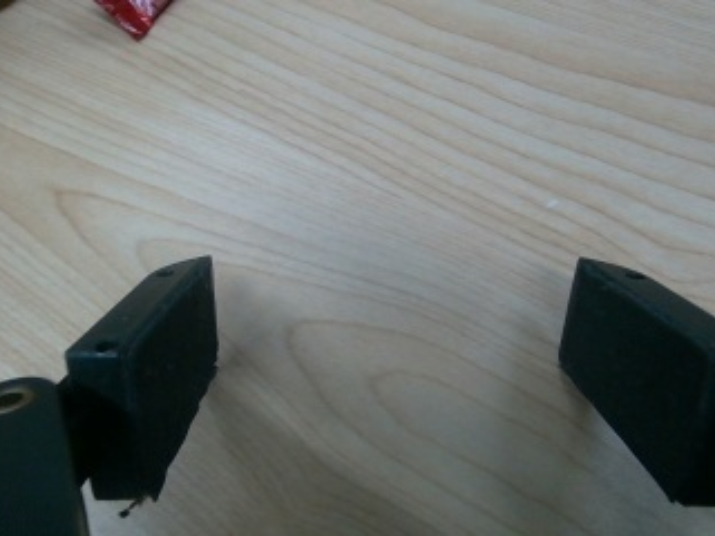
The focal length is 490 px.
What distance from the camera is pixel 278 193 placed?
0.416 ft

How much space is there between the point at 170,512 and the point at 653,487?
93 mm

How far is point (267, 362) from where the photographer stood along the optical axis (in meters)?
0.11

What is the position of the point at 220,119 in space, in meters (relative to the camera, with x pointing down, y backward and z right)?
(-0.043, -0.140, -0.040)

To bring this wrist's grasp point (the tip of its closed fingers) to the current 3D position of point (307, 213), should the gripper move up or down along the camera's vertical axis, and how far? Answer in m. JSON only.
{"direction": "up", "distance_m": 0.020}

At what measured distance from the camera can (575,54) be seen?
15.0cm

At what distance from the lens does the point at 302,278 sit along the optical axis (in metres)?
0.12

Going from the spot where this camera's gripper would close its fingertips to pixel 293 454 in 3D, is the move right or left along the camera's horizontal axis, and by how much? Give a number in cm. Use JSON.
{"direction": "left", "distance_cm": 1.8}

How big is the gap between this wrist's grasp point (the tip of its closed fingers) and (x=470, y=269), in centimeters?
2.3

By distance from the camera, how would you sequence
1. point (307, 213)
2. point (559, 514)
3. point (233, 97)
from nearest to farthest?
point (559, 514) → point (307, 213) → point (233, 97)

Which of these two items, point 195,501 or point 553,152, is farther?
point 553,152

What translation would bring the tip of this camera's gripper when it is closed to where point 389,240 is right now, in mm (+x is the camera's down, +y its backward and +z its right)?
(-13, -7, 3)

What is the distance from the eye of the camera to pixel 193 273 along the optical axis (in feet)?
0.27

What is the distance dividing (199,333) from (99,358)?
0.02 metres

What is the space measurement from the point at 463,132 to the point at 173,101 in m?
0.09

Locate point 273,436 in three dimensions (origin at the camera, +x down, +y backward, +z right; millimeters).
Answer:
(35, -99, -17)

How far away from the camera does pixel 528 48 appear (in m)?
0.15

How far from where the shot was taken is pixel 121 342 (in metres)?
0.06

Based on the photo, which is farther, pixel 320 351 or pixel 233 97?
pixel 233 97

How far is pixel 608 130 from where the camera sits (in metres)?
0.14

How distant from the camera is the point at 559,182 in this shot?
0.13 m

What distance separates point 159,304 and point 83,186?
3.04 inches

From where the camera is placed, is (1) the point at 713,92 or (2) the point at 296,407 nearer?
(2) the point at 296,407

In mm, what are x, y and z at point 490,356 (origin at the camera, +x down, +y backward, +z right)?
(19, -106, 29)

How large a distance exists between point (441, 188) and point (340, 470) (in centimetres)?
7.3

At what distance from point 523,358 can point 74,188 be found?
122mm

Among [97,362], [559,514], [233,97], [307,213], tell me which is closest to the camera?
[97,362]
